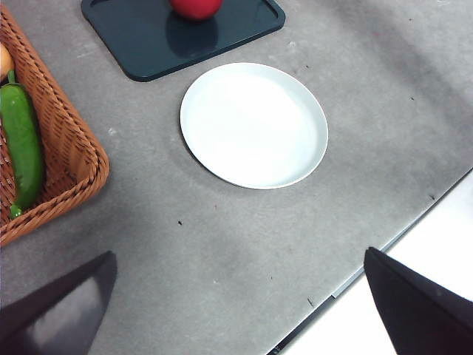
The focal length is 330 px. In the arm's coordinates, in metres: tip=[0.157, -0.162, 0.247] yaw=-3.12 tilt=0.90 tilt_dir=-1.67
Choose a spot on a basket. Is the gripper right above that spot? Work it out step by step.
Basket: pixel (77, 169)
Going straight down, the gripper lands at: (206, 332)
Offset right in the picture: about -0.137 m
Offset up in the picture: about 0.140 m
Picture right, in the arm's axes = (cos(yaw), sin(yaw)) = (cos(-3.12), sin(-3.12)) = (-1.000, -0.022)
Picture up, in the arm's axes = (-sin(yaw), cos(yaw)) = (0.022, -1.000)
Move = offset right * picture right + offset up * picture up = -0.137 * (-1.000, -0.022) + 0.140 * (0.022, -1.000) = (0.140, -0.137) m
Target = tip + move = (0.157, -0.162) + (0.140, -0.137) = (0.297, -0.299) m
Distance to move = sqrt(0.140^2 + (-0.137)^2) = 0.196 m
Lined up (within 0.02 m)? 0.196 >= 0.02, so no
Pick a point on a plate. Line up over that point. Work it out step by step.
Plate: pixel (253, 125)
Going straight down, the gripper lands at: (206, 332)
Offset right in the picture: about 0.046 m
Offset up in the picture: about 0.240 m
Picture right, in the arm's axes = (cos(yaw), sin(yaw)) = (cos(-3.12), sin(-3.12)) = (-1.000, -0.022)
Picture up, in the arm's axes = (-sin(yaw), cos(yaw)) = (0.022, -1.000)
Move = offset right * picture right + offset up * picture up = 0.046 * (-1.000, -0.022) + 0.240 * (0.022, -1.000) = (-0.041, -0.241) m
Target = tip + move = (0.157, -0.162) + (-0.041, -0.241) = (0.116, -0.403) m
Distance to move = sqrt((-0.041)^2 + (-0.241)^2) = 0.244 m
Lined up already (within 0.02 m)? 0.244 >= 0.02, so no
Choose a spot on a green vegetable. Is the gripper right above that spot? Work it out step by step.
Green vegetable: pixel (17, 110)
Going straight down, the gripper lands at: (206, 332)
Offset right in the picture: about -0.203 m
Offset up in the picture: about 0.192 m
Picture right, in the arm's axes = (cos(yaw), sin(yaw)) = (cos(-3.12), sin(-3.12)) = (-1.000, -0.022)
Picture up, in the arm's axes = (-sin(yaw), cos(yaw)) = (0.022, -1.000)
Move = offset right * picture right + offset up * picture up = -0.203 * (-1.000, -0.022) + 0.192 * (0.022, -1.000) = (0.207, -0.188) m
Target = tip + move = (0.157, -0.162) + (0.207, -0.188) = (0.364, -0.350) m
Distance to move = sqrt(0.207^2 + (-0.188)^2) = 0.280 m
Lined up (within 0.02 m)? 0.280 >= 0.02, so no
